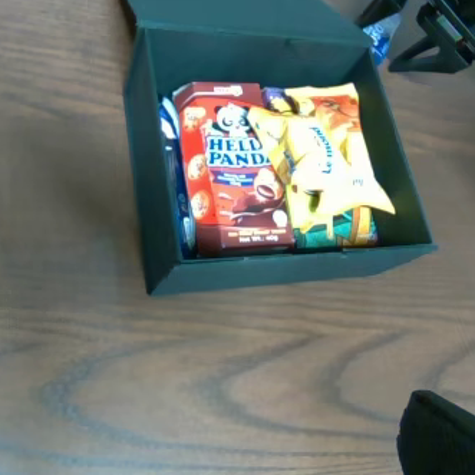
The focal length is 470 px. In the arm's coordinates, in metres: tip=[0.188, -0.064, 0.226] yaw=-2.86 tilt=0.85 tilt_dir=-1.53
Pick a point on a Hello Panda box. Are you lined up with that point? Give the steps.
Hello Panda box: pixel (234, 188)
Where the gripper would land, going straight down: (85, 420)
Offset right in the image ≈ 0.092 m
Offset up in the image ≈ 0.162 m
Image right, in the arm's axes = (cos(yaw), sin(yaw)) = (cos(-2.86), sin(-2.86)) = (-0.961, -0.278)
Image up, in the arm's axes = (-sin(yaw), cos(yaw)) = (0.278, -0.961)
Move = offset right * image right + offset up * image up = 0.092 * (-0.961, -0.278) + 0.162 * (0.278, -0.961) = (-0.043, -0.181) m
New position = tip + move = (0.188, -0.064) + (-0.043, -0.181) = (0.145, -0.245) m
Length of the move = sqrt((-0.043)^2 + (-0.181)^2) = 0.186 m
Lined up (within 0.02 m)? 0.186 >= 0.02, so no
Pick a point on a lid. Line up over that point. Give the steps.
Lid: pixel (289, 13)
Where the gripper would land, going straight down: (85, 420)
Offset right in the image ≈ 0.139 m
Offset up in the image ≈ 0.330 m
Image right, in the arm's axes = (cos(yaw), sin(yaw)) = (cos(-2.86), sin(-2.86)) = (-0.961, -0.278)
Image up, in the arm's axes = (-sin(yaw), cos(yaw)) = (0.278, -0.961)
Move = offset right * image right + offset up * image up = 0.139 * (-0.961, -0.278) + 0.330 * (0.278, -0.961) = (-0.042, -0.356) m
New position = tip + move = (0.188, -0.064) + (-0.042, -0.356) = (0.146, -0.420) m
Length of the move = sqrt((-0.042)^2 + (-0.356)^2) = 0.358 m
Lined up before the move (within 0.02 m)? 0.358 >= 0.02, so no
